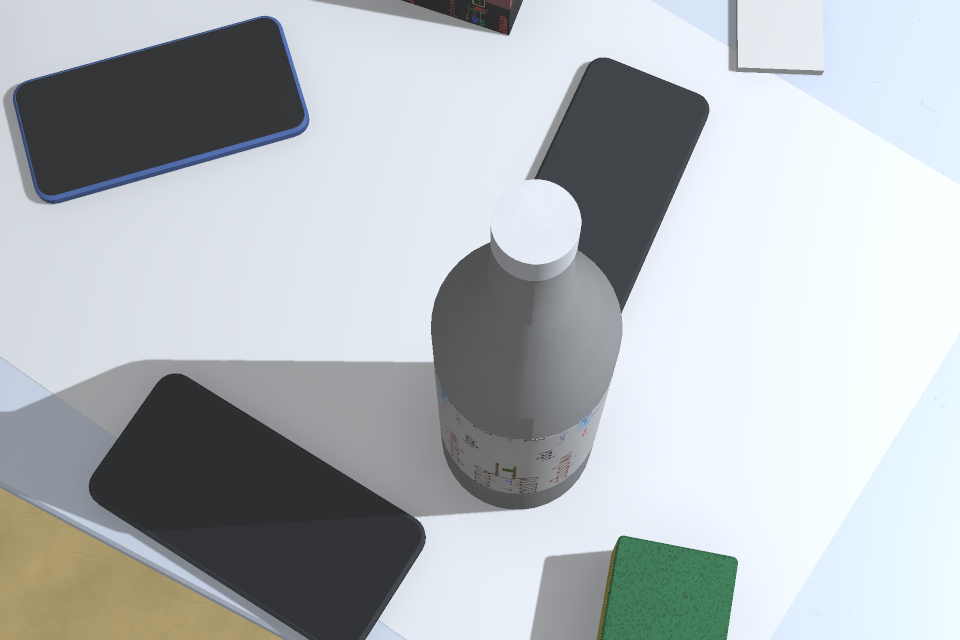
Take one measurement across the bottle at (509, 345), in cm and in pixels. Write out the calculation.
True size ≈ 7.4 cm
Edges: (433, 352), (621, 336)
Apparent size = √((621 - 433)² + (352 - 336)²) = 189 px
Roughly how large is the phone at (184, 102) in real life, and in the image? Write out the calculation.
True size ≈ 14.8 cm
Edges: (24, 146), (295, 72)
Apparent size = √((295 - 24)² + (146 - 72)²) = 281 px
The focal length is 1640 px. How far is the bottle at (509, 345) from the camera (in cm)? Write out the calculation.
Distance from the camera = focal length × true size / apparent size = 1640 × 7.4 / 189 = 64.2 cm
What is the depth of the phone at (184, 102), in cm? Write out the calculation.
Distance from the camera = focal length × true size / apparent size = 1640 × 14.8 / 281 = 86.4 cm
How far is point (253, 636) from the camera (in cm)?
173.0
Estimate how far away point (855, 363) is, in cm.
83.9
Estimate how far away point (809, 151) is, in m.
0.875
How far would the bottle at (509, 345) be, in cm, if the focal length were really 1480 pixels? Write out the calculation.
Distance from the camera = focal length × true size / apparent size = 1480 × 7.4 / 189 = 57.9 cm
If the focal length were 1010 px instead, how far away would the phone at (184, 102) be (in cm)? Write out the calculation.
Distance from the camera = focal length × true size / apparent size = 1010 × 14.8 / 281 = 53.2 cm
